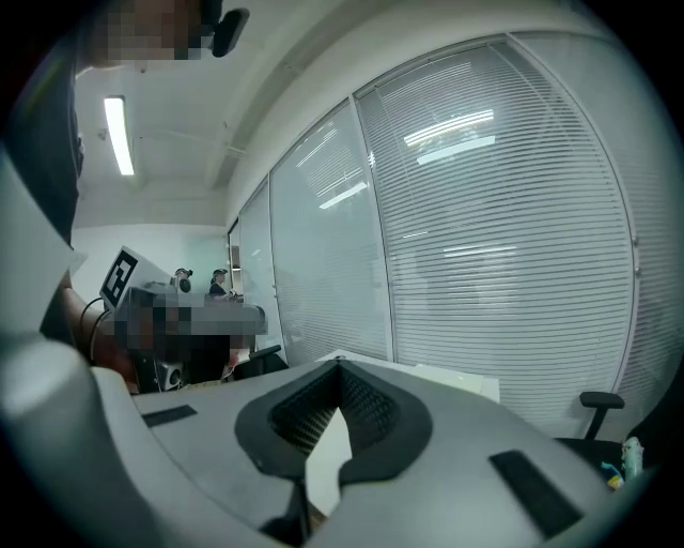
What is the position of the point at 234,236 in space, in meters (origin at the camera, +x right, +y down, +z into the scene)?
(-1.822, -0.663, 2.394)

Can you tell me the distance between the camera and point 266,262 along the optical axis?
1.474 metres

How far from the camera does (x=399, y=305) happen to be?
0.683 meters

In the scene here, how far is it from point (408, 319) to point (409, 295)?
103 millimetres

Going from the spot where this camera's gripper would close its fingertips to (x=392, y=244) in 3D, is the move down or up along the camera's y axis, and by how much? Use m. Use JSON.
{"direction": "up", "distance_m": 0.187}

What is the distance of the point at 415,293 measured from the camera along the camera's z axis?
632mm

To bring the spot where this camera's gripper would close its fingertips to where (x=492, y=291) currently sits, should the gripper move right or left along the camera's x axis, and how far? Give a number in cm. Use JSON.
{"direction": "right", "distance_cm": 52.0}

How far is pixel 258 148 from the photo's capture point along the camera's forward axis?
1.628m

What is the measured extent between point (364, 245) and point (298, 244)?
0.551 m

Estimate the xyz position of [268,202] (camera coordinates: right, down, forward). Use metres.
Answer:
(-0.711, -0.698, 1.402)

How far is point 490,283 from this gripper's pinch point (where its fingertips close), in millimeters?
613

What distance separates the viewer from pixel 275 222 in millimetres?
1341

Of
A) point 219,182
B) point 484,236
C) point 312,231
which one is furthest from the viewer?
point 219,182

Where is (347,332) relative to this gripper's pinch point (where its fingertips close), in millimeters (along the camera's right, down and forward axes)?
(36, 265, 764)

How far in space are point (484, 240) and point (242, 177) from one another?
2911mm

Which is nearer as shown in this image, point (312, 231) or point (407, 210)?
point (407, 210)

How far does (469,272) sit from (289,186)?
1.328m

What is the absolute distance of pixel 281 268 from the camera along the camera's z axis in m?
1.297

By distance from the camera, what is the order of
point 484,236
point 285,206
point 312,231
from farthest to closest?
1. point 285,206
2. point 312,231
3. point 484,236

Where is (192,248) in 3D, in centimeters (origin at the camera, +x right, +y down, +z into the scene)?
(-265.8, -47.0, 224.4)

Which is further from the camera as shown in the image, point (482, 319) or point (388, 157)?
point (388, 157)

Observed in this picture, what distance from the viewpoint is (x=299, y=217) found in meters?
1.096

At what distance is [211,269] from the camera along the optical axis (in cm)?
241.5

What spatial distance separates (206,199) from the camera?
2.443 meters

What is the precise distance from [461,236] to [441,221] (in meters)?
0.091

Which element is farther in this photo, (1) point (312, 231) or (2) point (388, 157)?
(1) point (312, 231)

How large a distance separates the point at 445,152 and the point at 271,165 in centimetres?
153.0
